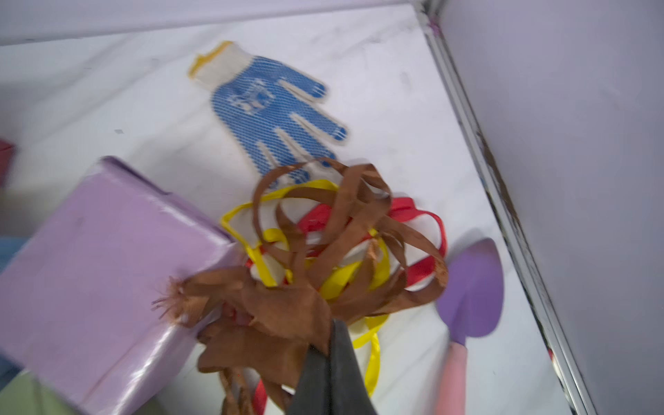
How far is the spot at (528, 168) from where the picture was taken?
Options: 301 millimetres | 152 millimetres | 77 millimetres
301 millimetres
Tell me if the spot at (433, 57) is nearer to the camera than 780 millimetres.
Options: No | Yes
Yes
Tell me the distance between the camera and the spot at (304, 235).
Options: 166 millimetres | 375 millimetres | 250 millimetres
250 millimetres
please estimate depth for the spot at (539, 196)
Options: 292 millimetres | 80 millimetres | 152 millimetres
292 millimetres
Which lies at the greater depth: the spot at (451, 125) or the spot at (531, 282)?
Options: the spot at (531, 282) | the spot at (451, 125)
the spot at (451, 125)
